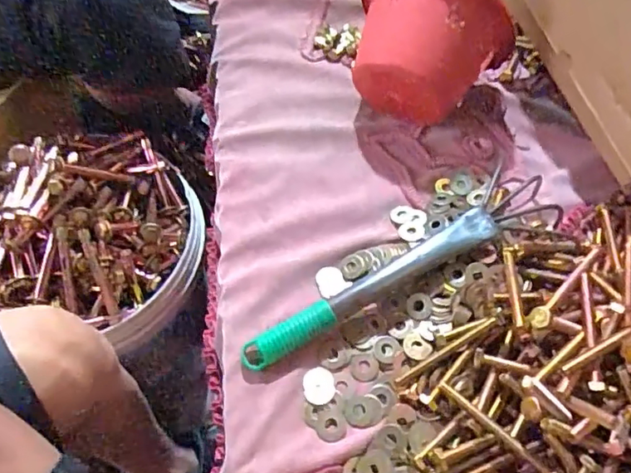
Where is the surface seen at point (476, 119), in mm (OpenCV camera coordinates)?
(193, -140, 628)

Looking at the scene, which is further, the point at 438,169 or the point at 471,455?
the point at 438,169

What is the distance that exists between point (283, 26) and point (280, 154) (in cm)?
20.9

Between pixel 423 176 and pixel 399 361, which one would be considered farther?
pixel 423 176

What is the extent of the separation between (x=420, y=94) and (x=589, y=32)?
0.18 m

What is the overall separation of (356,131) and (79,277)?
359 millimetres

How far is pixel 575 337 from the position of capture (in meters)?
0.43

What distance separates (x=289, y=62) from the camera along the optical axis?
675 mm

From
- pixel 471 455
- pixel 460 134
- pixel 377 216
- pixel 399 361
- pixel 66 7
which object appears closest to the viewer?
pixel 471 455

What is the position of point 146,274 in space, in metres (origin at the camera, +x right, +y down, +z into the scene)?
(-0.199, 0.045, 0.631)

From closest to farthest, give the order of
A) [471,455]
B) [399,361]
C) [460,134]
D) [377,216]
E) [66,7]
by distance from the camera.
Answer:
[471,455] < [399,361] < [377,216] < [460,134] < [66,7]

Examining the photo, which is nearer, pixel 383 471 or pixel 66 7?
pixel 383 471

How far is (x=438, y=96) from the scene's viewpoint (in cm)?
59.2

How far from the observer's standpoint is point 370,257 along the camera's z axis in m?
0.54

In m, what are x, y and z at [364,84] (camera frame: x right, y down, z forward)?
(0.056, -0.171, 0.595)

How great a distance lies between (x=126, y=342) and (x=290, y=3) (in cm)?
48.4

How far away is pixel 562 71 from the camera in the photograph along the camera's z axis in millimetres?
570

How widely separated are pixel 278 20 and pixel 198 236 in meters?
0.30

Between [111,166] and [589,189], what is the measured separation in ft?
1.89

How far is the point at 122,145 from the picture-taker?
2.303ft

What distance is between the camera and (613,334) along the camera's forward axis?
15.90 inches

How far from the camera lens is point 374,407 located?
0.45m

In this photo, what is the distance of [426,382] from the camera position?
0.46 meters
